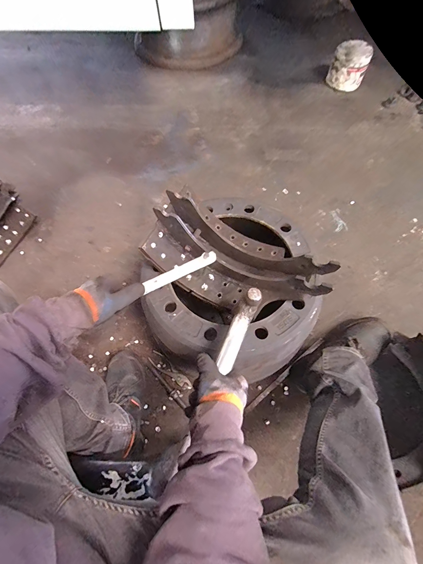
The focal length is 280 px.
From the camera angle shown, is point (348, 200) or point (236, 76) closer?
point (348, 200)

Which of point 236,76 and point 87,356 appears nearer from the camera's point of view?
point 87,356

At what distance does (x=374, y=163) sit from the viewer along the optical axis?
114.4cm

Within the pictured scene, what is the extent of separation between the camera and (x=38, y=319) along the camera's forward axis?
1.228 ft

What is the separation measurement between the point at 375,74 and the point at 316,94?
321 mm

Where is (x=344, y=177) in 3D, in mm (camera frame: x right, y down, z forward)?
(530, -419, 1109)

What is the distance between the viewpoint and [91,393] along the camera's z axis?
582 millimetres

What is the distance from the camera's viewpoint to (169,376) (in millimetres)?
762

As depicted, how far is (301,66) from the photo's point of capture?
1.42 meters

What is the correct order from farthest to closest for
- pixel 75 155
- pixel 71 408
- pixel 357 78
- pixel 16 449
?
1. pixel 357 78
2. pixel 75 155
3. pixel 71 408
4. pixel 16 449

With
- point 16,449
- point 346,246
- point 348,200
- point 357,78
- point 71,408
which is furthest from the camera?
point 357,78

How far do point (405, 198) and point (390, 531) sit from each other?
1088 mm

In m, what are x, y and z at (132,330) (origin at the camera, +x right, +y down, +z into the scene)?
(-0.233, 0.143, 0.819)

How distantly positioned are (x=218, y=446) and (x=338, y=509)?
16.6 cm

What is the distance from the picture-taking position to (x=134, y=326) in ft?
2.70

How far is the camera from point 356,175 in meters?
1.11

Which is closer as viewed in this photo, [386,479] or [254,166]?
[386,479]

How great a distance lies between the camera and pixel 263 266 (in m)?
0.61

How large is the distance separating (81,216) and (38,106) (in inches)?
31.59

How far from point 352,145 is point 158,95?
914 mm

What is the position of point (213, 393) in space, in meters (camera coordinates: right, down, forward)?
(0.003, 0.157, 0.390)

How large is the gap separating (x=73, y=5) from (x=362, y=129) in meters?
1.25

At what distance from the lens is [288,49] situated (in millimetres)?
1486
